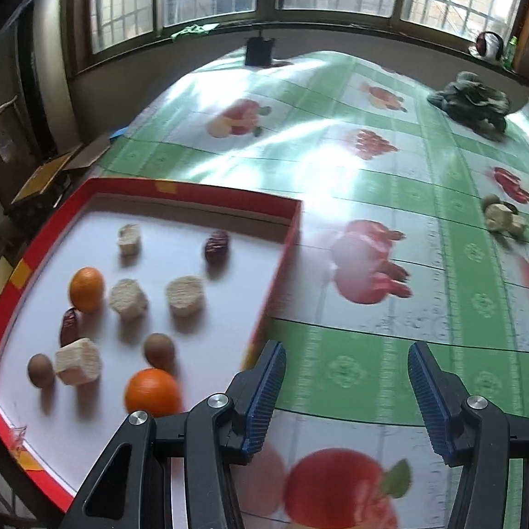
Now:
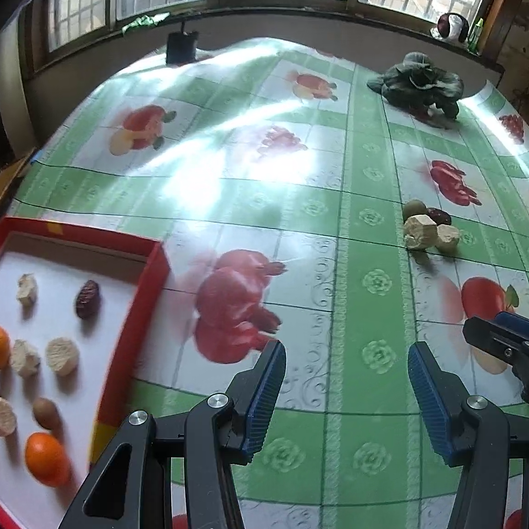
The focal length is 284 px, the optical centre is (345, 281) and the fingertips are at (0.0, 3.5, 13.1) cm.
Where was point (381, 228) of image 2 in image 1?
[467, 214]
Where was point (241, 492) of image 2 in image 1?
[383, 420]
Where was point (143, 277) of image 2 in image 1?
[291, 230]
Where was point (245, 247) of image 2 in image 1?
[367, 218]
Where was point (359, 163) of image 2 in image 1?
[440, 164]
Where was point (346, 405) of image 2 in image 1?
[465, 340]
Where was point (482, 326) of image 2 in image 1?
out of view
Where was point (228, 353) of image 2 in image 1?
[368, 296]
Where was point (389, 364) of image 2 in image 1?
[491, 311]
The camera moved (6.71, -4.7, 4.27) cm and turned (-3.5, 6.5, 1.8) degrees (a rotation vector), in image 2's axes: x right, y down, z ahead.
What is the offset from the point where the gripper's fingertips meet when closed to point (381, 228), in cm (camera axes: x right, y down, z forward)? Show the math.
In image 1: (467, 214)
Lens distortion: too large to triangulate
Depth ~ 25.0 cm
Right of the camera = (x - centre x) * depth / focal length = (381 - 345) * 25.0 / 284 = 3.2 cm
Down from the camera = (y - centre y) * depth / focal length = (228 - 281) * 25.0 / 284 = -4.7 cm
From the fingertips = (right, down, depth) - fingertips = (3.2, -4.7, 25.0) - (0.0, 3.5, 13.1) = (3.2, -8.2, 11.9) cm
If I closed now, would that point be between the fingertips? no
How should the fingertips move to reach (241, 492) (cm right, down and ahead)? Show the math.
In image 1: (383, 420)
Lens distortion: too large to triangulate
Depth ~ 11.9 cm
Right of the camera ~ -5.9 cm
Down from the camera ~ 12.0 cm
From the fingertips = (right, down, depth) - fingertips = (-5.9, 12.0, 11.9) - (0.0, 3.5, 13.1) = (-5.9, 8.5, -1.2) cm
If I closed now, would that point be between the fingertips? no
